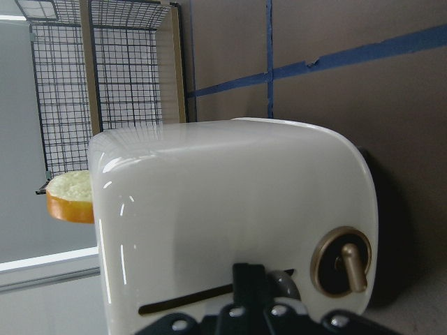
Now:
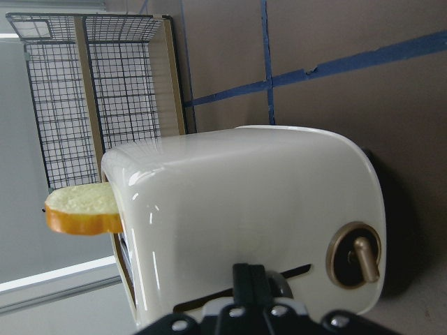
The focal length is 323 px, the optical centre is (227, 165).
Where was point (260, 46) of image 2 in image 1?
[263, 36]
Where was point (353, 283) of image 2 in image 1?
[338, 292]
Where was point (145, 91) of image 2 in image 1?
[149, 80]
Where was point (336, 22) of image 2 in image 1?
[342, 12]
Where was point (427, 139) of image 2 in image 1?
[428, 142]
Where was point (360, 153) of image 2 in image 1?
[356, 152]
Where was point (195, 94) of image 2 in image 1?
[198, 85]
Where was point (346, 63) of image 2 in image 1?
[348, 56]
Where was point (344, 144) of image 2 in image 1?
[340, 142]
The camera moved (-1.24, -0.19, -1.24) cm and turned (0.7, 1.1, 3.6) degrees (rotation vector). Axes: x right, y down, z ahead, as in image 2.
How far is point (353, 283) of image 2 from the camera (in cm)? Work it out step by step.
Same point in image 1: (338, 292)
Lens distortion: small
Corrected for the turn = (338, 292) rotated by (-0.7, -1.1, -3.6) degrees = (339, 289)
Disparity in x = 339 − 353 = -14 px
Pixels from centre = 339 − 227 = 112 px
Depth = (focal length × move right − pixels from centre × move ahead) ÷ disparity = (323 × (-1.24) − 112 × (-1.24)) ÷ (-14) = (-400.52 − (-138.88)) ÷ (-14) = -261.64 ÷ (-14) = 18.7 cm
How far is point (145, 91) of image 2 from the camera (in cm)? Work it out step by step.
Same point in image 1: (149, 80)
Lens distortion: small
Corrected for the turn = (149, 80) rotated by (-0.7, -1.1, -3.6) degrees = (138, 89)
Disparity in x = 138 − 145 = -7 px, too small to triangulate
Estimated depth ≈ 71.4 cm
